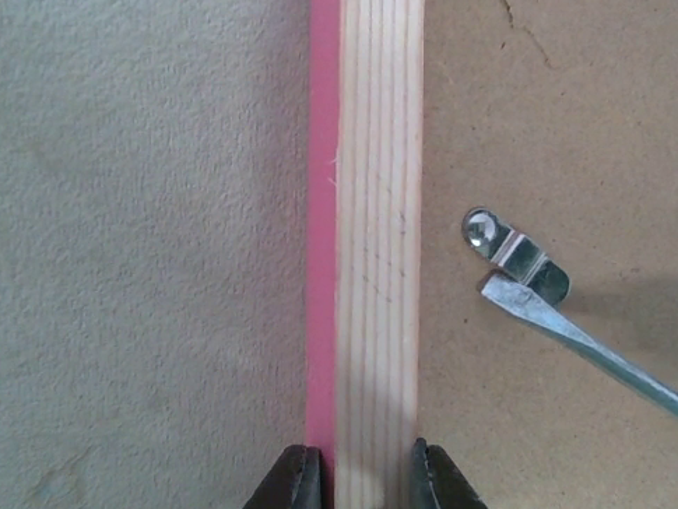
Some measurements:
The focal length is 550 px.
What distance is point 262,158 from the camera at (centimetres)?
Looks like 9.8 cm.

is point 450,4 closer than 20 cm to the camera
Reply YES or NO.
YES

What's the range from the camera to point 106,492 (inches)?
The camera is 3.6 in from point 106,492.

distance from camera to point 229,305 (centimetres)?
Roughly 9.7 cm.

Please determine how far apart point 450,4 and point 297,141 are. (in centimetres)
It's about 3.6 cm.

